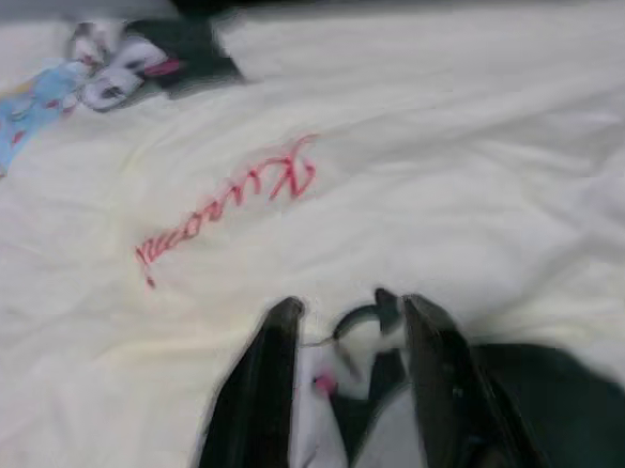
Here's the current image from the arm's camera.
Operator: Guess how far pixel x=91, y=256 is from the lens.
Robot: 31.4 cm
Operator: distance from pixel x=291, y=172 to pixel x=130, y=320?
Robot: 13.8 cm
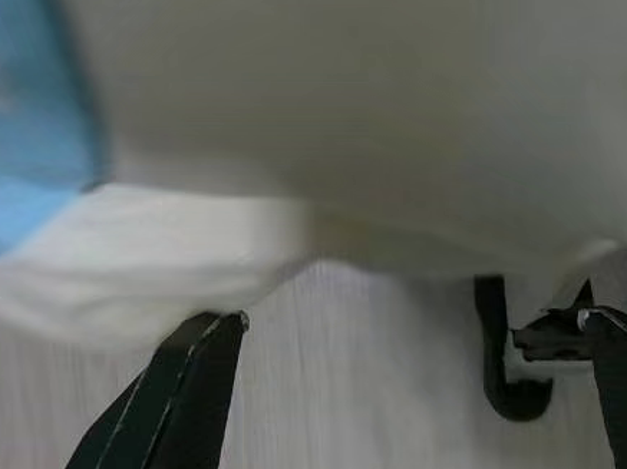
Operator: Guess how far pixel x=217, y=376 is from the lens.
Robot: 9.9 cm
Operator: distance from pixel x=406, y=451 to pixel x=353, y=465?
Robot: 5.2 cm
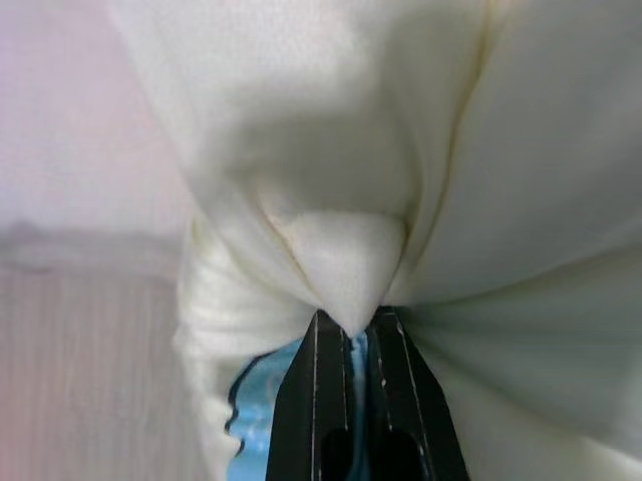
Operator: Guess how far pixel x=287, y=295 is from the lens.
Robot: 9.4 cm
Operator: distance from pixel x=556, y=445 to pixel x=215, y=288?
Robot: 8.6 cm
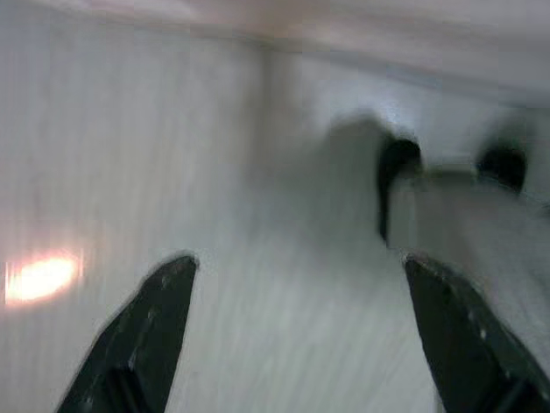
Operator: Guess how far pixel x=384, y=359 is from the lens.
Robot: 64.6 cm
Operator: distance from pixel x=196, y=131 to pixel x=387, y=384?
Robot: 57.2 cm
